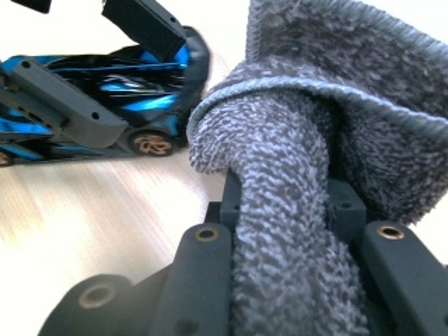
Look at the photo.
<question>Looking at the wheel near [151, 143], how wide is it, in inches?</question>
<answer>Close to 0.8 in.</answer>
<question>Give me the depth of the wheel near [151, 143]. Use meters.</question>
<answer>Depth: 0.154 m.</answer>
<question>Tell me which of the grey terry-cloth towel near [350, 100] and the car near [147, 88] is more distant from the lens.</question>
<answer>That would be the car.</answer>
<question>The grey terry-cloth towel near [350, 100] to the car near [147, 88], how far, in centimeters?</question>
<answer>It comes to 11.1 cm.</answer>
